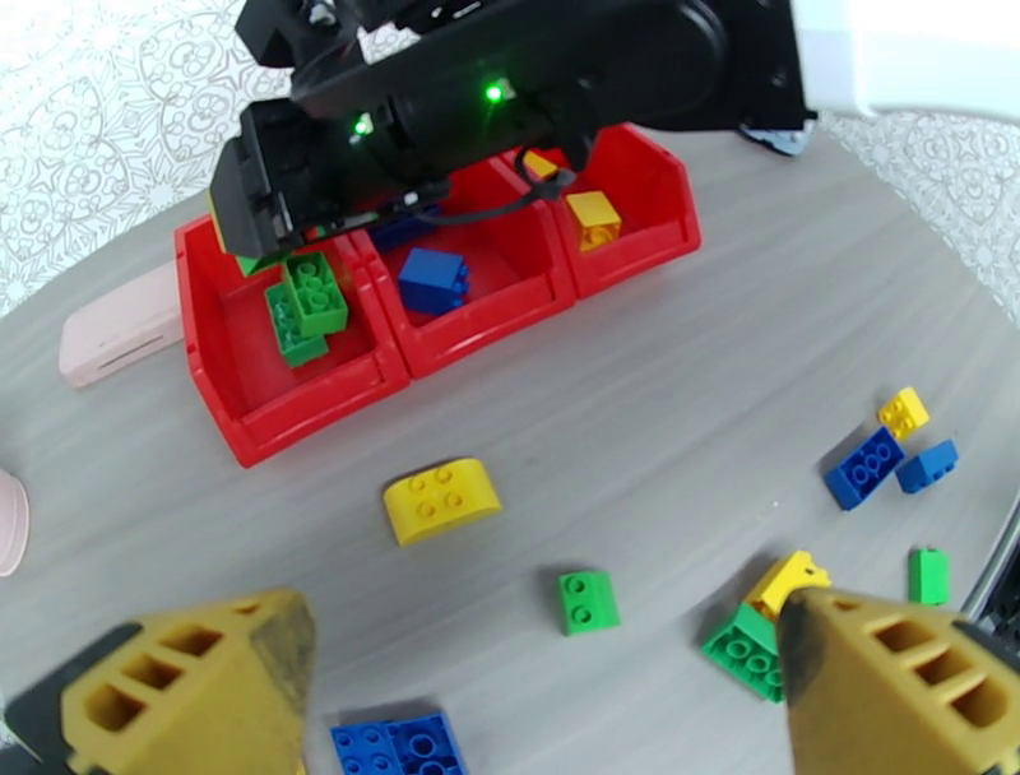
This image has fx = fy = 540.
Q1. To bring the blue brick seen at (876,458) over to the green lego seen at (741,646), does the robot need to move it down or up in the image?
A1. down

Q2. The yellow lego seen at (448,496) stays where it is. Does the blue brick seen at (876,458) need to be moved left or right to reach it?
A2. left

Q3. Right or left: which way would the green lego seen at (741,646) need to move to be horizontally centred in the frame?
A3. left

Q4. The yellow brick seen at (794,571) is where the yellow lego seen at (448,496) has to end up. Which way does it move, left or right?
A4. right

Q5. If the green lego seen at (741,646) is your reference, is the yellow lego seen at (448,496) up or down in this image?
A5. up

